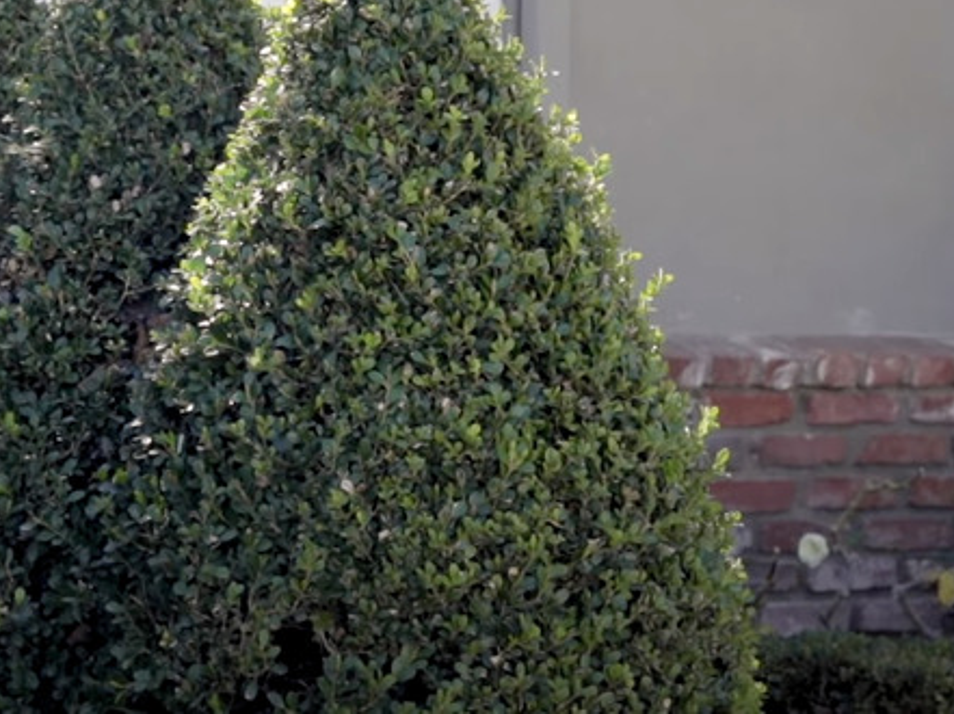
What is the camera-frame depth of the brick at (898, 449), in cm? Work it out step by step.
Edges: (860, 449), (949, 449)
True size across the line of sight ≈ 21.3 cm
Apparent size = 949 − 860 = 89 px
Focal length ≈ 2160 px
Depth = focal length × true size / apparent size = 2160 × 21.3 / 89 = 516.9 cm
